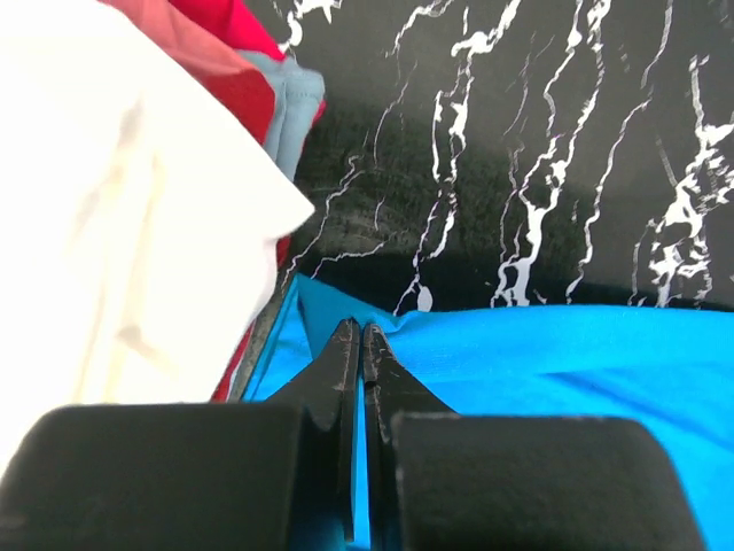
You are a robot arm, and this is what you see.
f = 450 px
Which of these is closer to the viewer: the spot at 140,107 or the spot at 201,296? Answer in a sentence.
Between the spot at 140,107 and the spot at 201,296, the one closer to the camera is the spot at 140,107.
What's the distance to the spot at 28,292 from the camera position? Answer in a sentence.
From the viewpoint of this photo, the spot at 28,292 is 9.7 cm away.
is the spot at 288,504 more distant from the lens than the spot at 119,270
no
Give me the depth of the spot at 196,119. Answer in a sentence.
From the lens, the spot at 196,119 is about 11.4 cm away.
how about the spot at 60,156, is it farther than 4.1 cm from the camera
yes
